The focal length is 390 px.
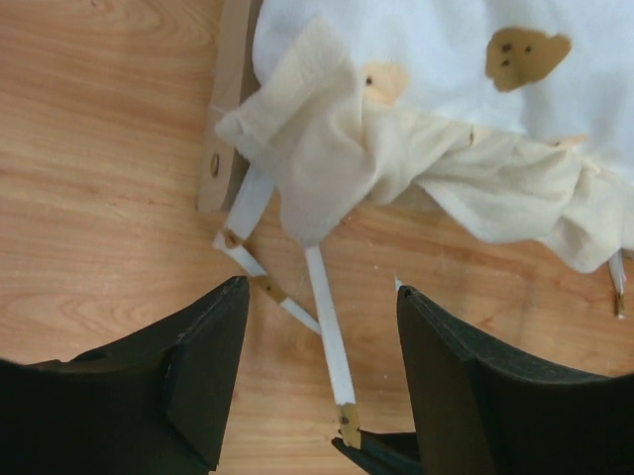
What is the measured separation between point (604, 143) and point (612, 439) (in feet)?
0.796

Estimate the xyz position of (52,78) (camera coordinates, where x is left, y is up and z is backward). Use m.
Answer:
(0.176, 0.106, -0.249)

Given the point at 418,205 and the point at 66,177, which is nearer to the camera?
the point at 418,205

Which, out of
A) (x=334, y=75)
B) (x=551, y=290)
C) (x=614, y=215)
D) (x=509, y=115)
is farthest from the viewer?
(x=551, y=290)

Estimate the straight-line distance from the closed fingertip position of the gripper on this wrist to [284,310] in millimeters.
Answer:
175

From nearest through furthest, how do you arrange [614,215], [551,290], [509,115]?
1. [509,115]
2. [614,215]
3. [551,290]

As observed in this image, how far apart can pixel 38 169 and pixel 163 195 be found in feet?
0.256

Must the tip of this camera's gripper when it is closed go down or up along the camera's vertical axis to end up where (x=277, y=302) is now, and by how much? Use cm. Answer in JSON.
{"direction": "down", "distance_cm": 3.1}

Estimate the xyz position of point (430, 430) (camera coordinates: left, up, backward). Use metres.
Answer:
(-0.027, -0.048, -0.098)

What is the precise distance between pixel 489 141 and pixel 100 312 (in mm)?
275

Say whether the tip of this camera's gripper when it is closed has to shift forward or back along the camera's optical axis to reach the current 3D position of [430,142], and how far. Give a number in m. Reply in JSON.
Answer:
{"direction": "forward", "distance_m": 0.042}

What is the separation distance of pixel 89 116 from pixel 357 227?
216mm

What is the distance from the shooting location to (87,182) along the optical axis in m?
0.261

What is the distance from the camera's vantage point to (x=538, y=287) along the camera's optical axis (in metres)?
0.423

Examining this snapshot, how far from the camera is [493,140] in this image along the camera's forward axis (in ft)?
0.706

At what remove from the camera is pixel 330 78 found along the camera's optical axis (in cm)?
13.3

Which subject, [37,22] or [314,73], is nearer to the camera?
[314,73]

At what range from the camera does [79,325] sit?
0.264m

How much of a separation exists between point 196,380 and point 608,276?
0.535 m

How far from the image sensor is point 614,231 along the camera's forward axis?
24.1cm

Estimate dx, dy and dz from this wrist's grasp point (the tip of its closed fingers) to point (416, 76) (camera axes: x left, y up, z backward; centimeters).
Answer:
(-4.0, 8.8, -1.4)

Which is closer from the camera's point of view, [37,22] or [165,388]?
[165,388]

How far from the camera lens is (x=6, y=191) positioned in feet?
0.801

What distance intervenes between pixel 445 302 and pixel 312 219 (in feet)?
0.940

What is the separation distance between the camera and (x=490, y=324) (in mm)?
401

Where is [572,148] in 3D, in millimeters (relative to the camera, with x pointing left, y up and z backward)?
(-153, 57, -235)

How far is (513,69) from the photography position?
18.2 cm
